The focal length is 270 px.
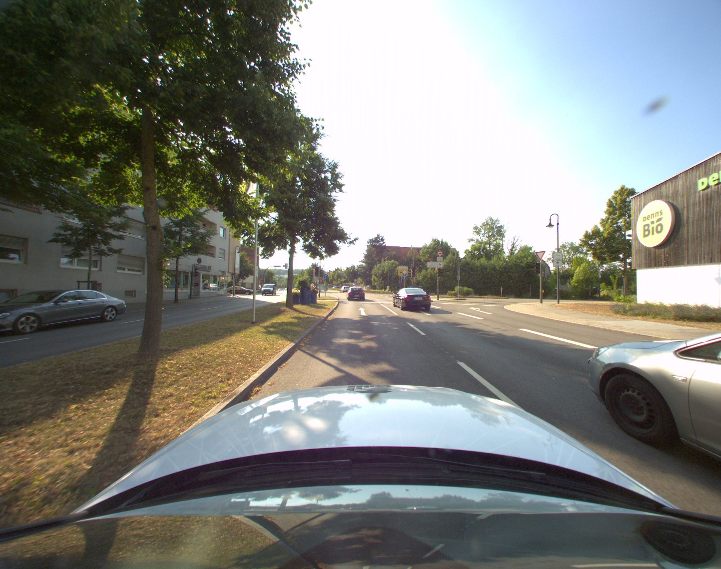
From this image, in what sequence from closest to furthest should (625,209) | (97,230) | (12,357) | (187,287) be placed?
(12,357) → (97,230) → (625,209) → (187,287)

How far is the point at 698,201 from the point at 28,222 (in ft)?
118

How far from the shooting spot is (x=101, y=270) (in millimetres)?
17836

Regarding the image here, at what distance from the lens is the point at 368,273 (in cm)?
6937

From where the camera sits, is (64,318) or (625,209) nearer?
(64,318)

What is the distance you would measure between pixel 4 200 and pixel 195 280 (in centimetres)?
1703

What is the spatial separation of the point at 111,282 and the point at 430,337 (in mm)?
22226

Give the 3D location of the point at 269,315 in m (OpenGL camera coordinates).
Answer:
(-4.73, -1.57, -13.36)

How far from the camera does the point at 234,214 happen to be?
650cm

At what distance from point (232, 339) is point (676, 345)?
8.10m

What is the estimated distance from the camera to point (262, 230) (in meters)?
15.2

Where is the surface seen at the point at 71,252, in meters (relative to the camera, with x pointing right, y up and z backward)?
(-17.44, 1.76, -15.99)

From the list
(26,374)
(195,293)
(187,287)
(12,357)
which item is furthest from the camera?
(195,293)

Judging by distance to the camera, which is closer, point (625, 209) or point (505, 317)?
point (505, 317)

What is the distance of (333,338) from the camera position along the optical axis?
7.75 metres

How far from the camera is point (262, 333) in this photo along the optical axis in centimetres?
814

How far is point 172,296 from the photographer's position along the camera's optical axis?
24881 millimetres

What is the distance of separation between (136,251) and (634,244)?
124 feet

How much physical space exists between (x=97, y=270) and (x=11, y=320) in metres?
10.8

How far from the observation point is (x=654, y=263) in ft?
60.4

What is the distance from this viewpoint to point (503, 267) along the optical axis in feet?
135

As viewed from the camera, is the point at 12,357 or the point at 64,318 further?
the point at 64,318

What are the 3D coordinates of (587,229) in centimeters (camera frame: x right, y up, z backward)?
(1912, 458, -2324)
